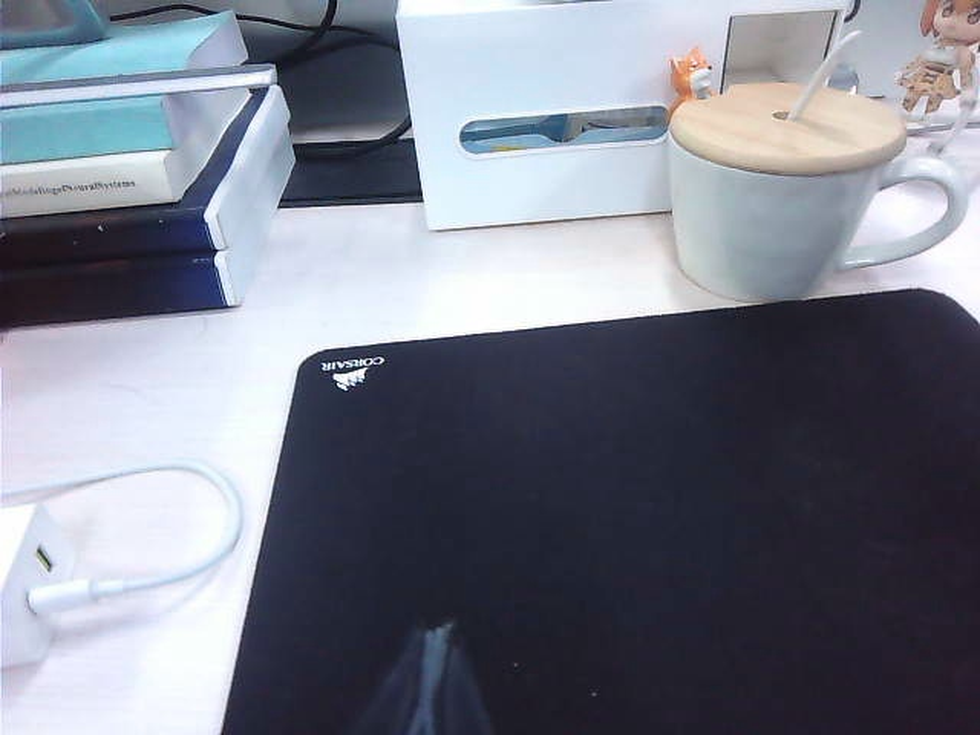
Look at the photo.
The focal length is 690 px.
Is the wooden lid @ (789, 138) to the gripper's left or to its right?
Right.
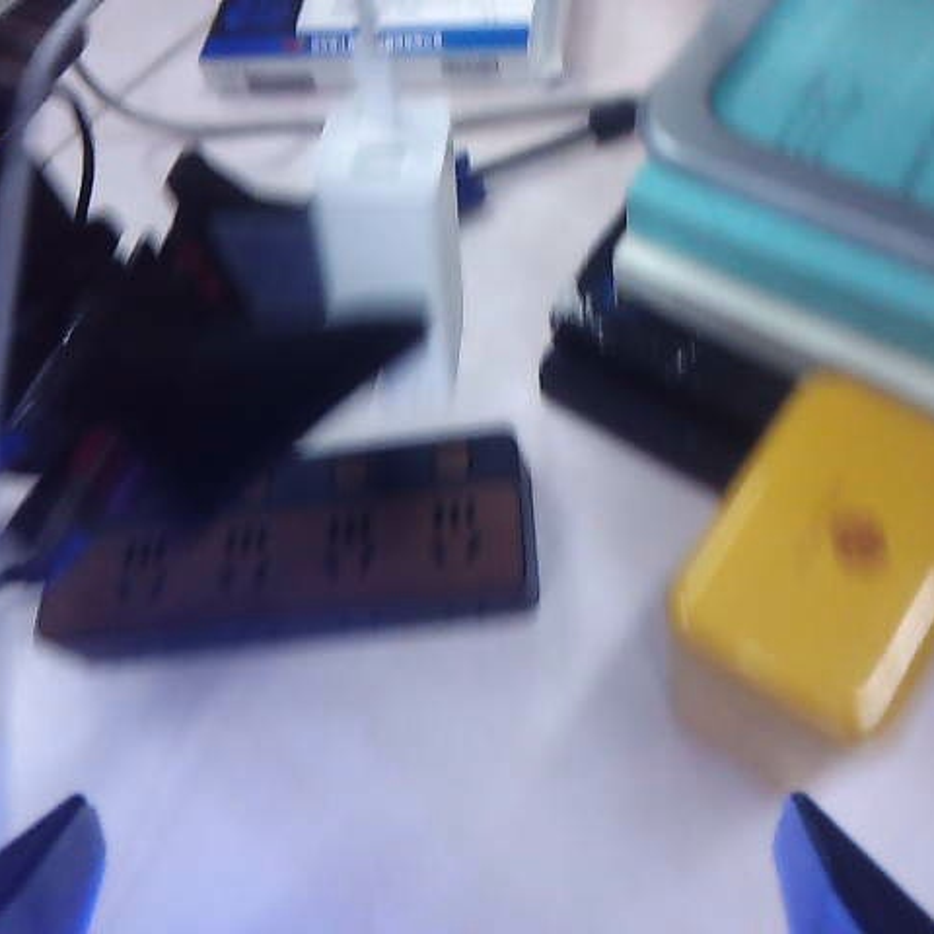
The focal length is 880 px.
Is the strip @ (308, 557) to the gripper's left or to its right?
Left.
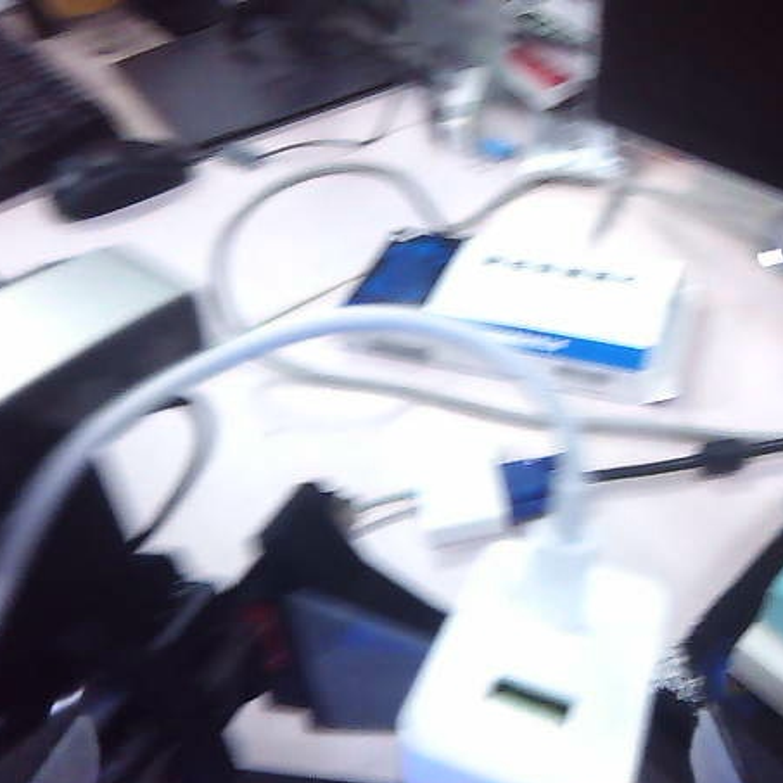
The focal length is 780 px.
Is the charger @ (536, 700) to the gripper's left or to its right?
Right.
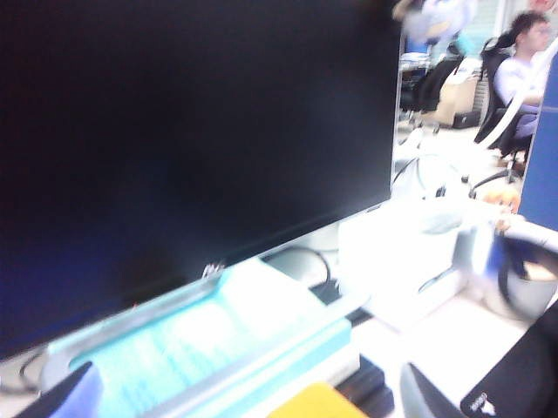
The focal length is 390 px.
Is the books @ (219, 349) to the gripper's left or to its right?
Left.
